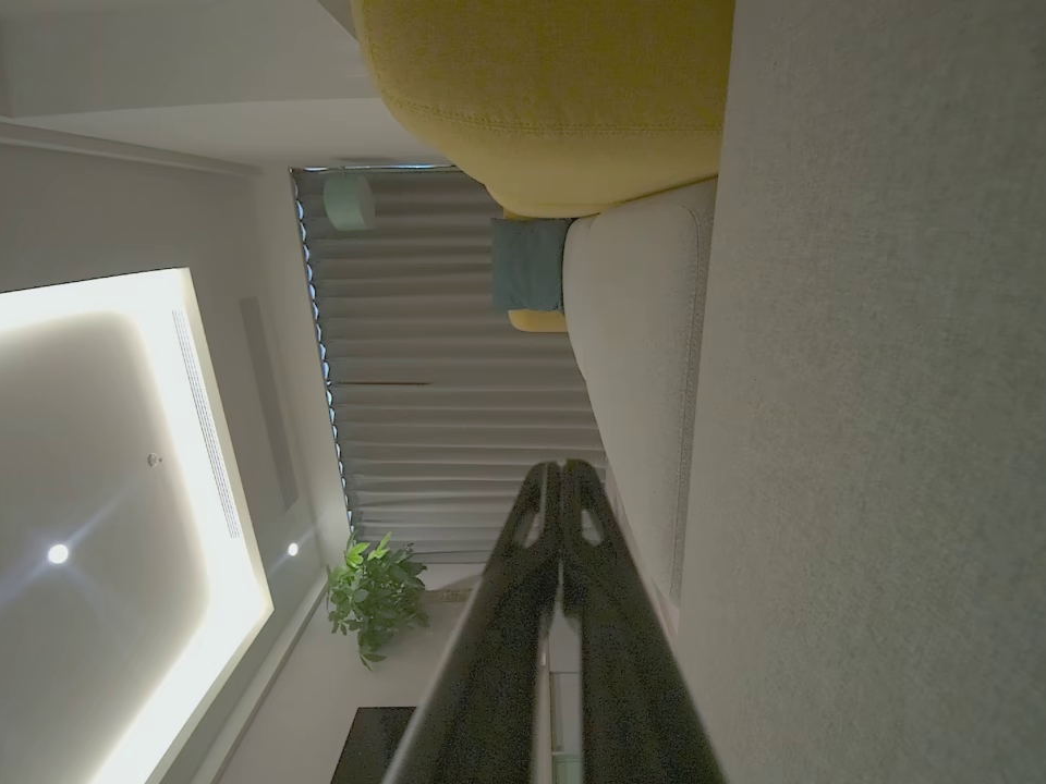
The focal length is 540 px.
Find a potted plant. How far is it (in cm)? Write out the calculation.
Pixel: (375, 592)
Opposite edges: (332, 625), (415, 559)
Size in the image = sqrt((415 - 332)**2 + (625 - 559)**2) = 106 px
Actual size ~ 70.7 cm
Distance from the camera = focal length * actual size / size in the image = 540 * 70.7 / 106 = 360.2 cm
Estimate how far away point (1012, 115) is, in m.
0.129
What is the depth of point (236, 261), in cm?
329.9
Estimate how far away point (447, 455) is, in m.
4.148
